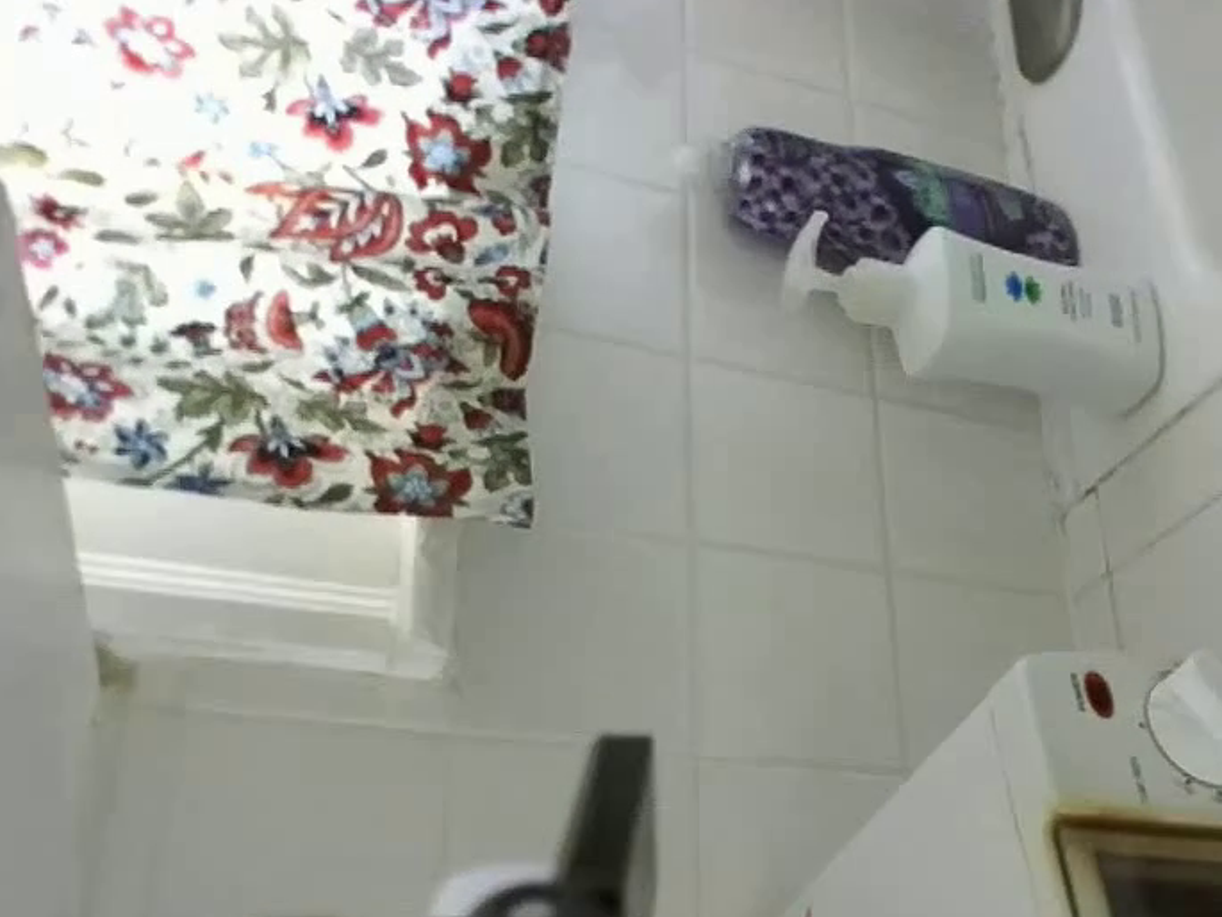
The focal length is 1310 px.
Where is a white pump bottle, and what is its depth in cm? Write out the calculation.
Location: (998, 318)
Opposite edges: (785, 276), (1160, 343)
Apparent size = sqrt((1160 - 785)^2 + (343 - 276)^2) = 381 px
Actual size: about 20.3 cm
Distance = focal length * actual size / apparent size = 1310 * 20.3 / 381 = 69.8 cm
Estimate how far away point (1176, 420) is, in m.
0.673
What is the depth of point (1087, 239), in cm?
78.0
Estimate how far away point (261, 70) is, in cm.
60.6
